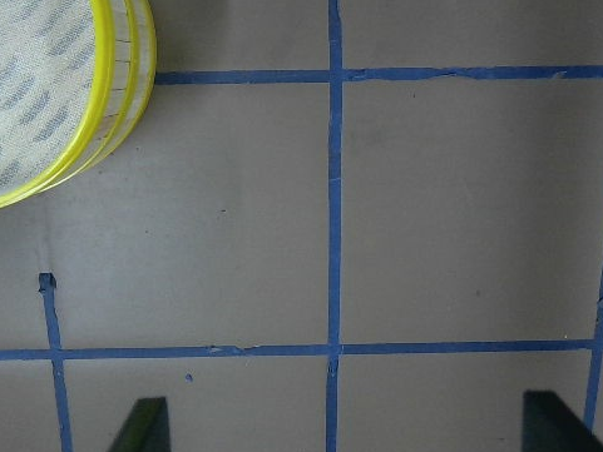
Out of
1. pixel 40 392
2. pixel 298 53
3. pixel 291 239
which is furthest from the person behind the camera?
pixel 40 392

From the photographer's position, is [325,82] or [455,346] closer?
[325,82]

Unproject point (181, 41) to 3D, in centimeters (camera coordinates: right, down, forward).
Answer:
(-9.3, -14.3, 44.4)

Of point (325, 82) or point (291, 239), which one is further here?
point (291, 239)

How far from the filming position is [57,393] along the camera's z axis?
529 mm

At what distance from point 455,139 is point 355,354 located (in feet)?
0.678

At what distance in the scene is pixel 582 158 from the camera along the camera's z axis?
0.476m

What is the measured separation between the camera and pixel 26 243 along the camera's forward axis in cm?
48.8

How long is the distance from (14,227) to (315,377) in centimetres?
28.8

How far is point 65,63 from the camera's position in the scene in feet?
1.193

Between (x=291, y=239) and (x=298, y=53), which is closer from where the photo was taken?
(x=298, y=53)

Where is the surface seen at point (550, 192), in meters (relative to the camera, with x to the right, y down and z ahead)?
(0.207, -0.028, 0.484)

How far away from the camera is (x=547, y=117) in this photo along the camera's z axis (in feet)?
1.529

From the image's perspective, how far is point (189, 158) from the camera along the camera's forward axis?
0.470 meters

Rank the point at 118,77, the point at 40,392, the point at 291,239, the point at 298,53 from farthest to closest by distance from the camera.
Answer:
the point at 40,392 → the point at 291,239 → the point at 298,53 → the point at 118,77

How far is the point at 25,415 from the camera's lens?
535 mm

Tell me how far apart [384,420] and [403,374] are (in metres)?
0.048

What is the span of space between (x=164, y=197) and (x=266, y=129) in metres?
0.101

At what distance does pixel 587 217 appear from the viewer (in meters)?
0.491

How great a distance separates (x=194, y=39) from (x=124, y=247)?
181mm

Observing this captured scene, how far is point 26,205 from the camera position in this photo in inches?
18.82

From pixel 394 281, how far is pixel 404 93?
15.9cm

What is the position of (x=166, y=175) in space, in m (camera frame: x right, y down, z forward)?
(-0.110, -0.041, 0.474)
